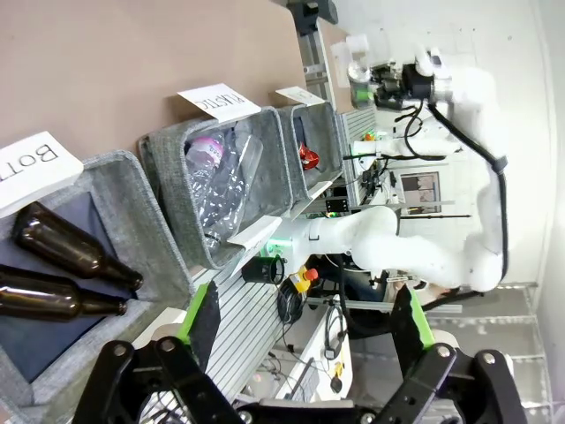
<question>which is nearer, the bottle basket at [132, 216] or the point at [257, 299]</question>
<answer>bottle basket at [132, 216]</answer>
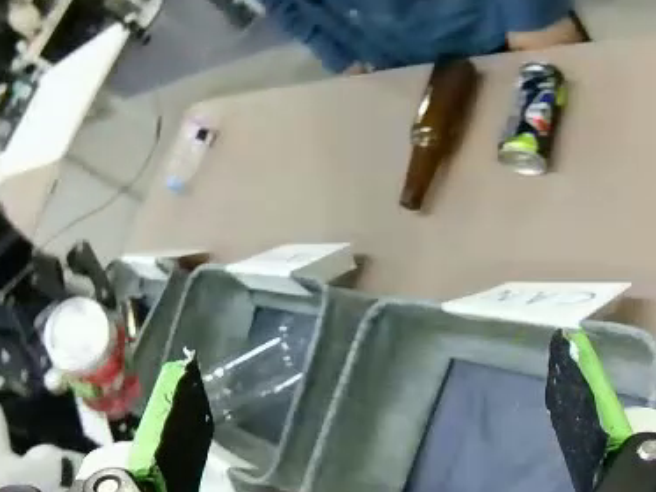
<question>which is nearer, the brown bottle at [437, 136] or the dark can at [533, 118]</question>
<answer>dark can</answer>
